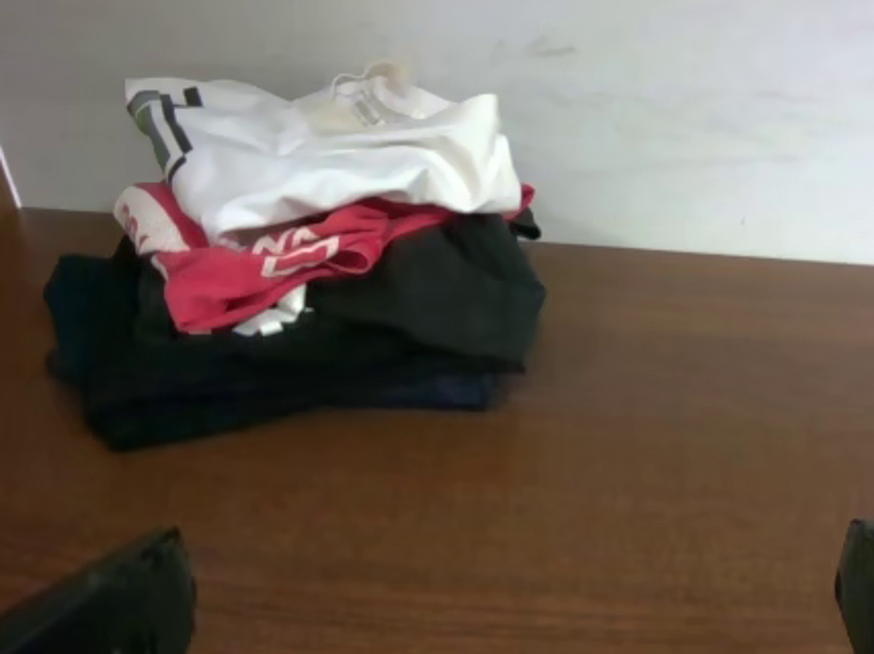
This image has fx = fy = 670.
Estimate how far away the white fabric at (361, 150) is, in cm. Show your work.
Actual size ≈ 20.2 cm
Edge pixels: (166, 161), (506, 143)
Size in pixels = √((506 − 166)² + (161 − 143)²) = 340 px
Depth = focal length × actual size / size in pixels = 670 × 20.2 / 340 = 39.8 cm
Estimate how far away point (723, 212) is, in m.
0.605
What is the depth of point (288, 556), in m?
0.304
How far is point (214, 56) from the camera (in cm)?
57.9
